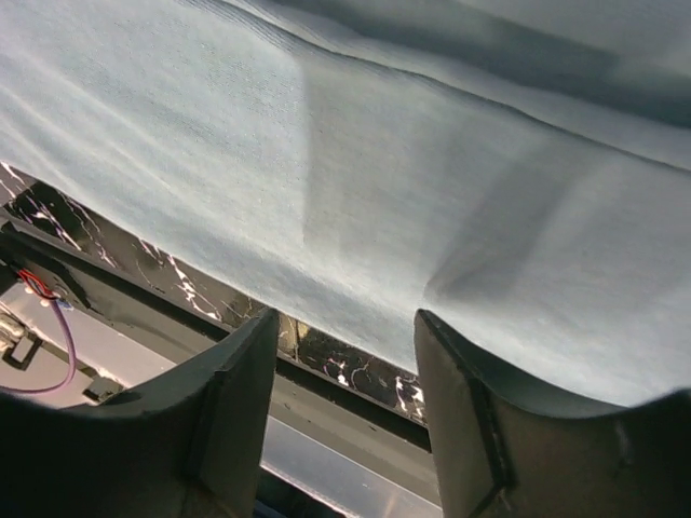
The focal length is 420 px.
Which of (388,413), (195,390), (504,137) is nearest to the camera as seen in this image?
(195,390)

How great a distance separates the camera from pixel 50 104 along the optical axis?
0.591 feet

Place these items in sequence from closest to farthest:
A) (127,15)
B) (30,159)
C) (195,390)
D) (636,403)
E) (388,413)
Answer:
(195,390) < (127,15) < (636,403) < (30,159) < (388,413)

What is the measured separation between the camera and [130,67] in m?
0.140

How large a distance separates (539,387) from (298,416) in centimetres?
32.1

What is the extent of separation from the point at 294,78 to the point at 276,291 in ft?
0.367

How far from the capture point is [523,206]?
112 mm

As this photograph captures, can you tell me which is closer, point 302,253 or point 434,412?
point 434,412

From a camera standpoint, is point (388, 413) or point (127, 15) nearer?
point (127, 15)

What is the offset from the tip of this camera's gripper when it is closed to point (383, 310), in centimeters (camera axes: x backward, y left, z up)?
(-2.9, -1.6, 0.0)

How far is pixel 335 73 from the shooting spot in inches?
4.25

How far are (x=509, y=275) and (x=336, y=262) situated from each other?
6.6 centimetres

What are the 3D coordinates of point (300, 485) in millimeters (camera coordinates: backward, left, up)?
(-705, 83, -372)

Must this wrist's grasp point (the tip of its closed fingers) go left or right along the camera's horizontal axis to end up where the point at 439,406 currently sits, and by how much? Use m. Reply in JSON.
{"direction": "right", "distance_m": 0.026}

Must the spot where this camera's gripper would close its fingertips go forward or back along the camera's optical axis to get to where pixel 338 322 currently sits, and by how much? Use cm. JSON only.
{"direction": "forward", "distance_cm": 4.8}

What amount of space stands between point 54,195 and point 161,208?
114 mm

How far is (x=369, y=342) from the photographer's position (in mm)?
202

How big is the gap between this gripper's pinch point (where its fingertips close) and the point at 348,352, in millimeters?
90

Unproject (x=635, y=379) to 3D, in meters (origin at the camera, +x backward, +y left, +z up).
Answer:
(-0.141, -0.096, -0.039)

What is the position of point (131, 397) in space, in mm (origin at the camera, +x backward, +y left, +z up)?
(-74, 39, -24)

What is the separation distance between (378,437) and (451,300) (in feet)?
0.661

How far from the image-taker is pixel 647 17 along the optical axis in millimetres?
73

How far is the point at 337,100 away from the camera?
11.3 centimetres

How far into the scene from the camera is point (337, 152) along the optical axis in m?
0.127

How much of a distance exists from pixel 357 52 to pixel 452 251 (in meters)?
0.066

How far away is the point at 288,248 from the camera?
177 millimetres

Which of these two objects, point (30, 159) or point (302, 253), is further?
point (30, 159)
